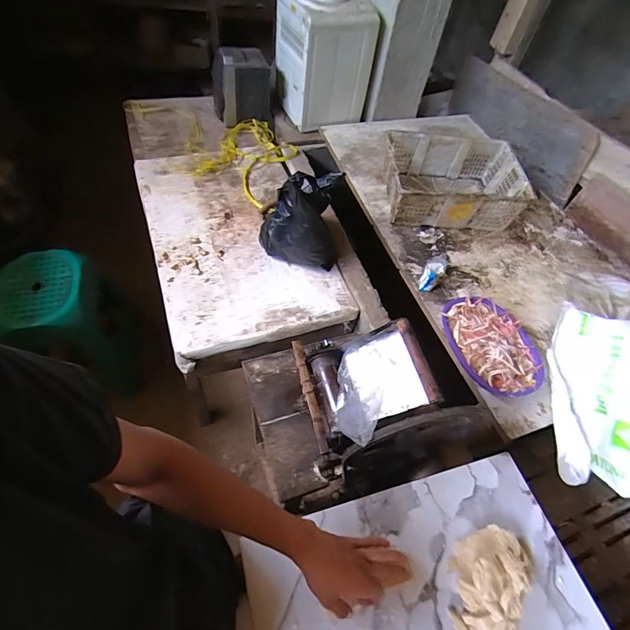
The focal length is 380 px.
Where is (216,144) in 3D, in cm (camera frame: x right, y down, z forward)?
(-39.9, -68.9, 153.2)

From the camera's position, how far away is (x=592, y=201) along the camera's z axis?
139.9 centimetres

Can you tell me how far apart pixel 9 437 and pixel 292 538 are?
1.151ft

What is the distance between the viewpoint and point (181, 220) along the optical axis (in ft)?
4.231

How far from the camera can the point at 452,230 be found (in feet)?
4.448

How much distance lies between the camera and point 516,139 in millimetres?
1634

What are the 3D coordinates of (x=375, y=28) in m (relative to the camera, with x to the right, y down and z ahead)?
(0.222, -1.058, 1.397)

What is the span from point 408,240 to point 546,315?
0.493 meters

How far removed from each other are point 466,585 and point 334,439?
0.936 feet

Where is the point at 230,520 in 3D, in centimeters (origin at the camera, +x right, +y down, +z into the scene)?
(-10.0, 24.2, 44.5)

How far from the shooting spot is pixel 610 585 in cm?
92.8

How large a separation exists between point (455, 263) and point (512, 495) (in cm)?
79.3

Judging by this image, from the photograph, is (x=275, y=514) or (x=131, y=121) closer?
(x=275, y=514)

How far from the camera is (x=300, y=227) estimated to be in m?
1.089

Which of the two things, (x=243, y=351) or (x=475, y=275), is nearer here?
(x=243, y=351)

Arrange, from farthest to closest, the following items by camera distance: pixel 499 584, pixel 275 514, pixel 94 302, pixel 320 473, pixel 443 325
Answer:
pixel 94 302, pixel 443 325, pixel 320 473, pixel 499 584, pixel 275 514

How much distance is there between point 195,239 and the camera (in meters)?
1.254

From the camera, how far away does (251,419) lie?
58.86 inches

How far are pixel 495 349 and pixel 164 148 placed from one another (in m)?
1.434

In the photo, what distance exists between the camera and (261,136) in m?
1.686

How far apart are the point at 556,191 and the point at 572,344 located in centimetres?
88.4

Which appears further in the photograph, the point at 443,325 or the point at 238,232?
the point at 238,232

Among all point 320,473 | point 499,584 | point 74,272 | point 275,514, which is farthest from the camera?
point 74,272
